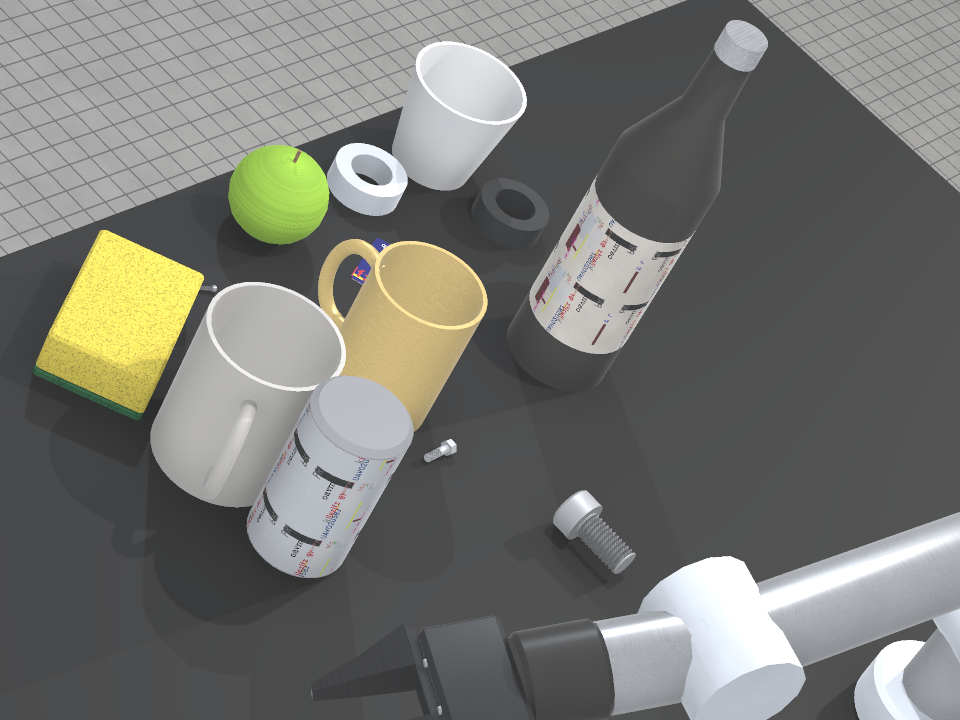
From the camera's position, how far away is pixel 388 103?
3.23m

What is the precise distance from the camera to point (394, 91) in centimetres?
325.3

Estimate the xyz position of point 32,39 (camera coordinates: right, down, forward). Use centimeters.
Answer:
(-50.2, -36.0, 305.1)

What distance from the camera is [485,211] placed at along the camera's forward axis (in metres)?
1.98

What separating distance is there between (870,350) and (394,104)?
1.26 meters

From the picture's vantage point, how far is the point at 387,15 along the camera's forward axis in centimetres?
335.5

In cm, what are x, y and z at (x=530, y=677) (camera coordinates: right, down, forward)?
(2.7, 17.3, 147.9)

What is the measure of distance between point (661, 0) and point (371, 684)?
2.25 meters

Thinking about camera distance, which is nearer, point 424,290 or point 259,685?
point 259,685

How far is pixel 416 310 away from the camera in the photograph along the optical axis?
71.35 inches

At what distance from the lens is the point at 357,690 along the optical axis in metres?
1.50

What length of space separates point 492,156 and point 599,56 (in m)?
0.20

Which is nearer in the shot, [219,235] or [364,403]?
[364,403]

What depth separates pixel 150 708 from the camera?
5.122ft

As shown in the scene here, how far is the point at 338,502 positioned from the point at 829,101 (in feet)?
2.71

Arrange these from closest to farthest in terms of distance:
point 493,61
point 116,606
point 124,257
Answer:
1. point 116,606
2. point 124,257
3. point 493,61

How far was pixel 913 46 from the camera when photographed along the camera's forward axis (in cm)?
380.8
